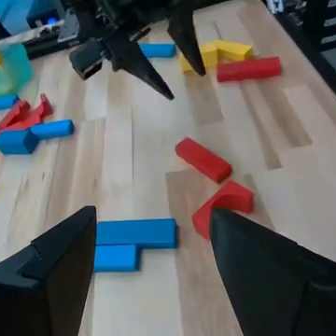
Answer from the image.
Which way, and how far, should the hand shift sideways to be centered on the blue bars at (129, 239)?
left 0.8 cm
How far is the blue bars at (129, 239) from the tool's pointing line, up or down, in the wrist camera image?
down 12.4 cm
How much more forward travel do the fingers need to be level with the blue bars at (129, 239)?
about 18.3 cm
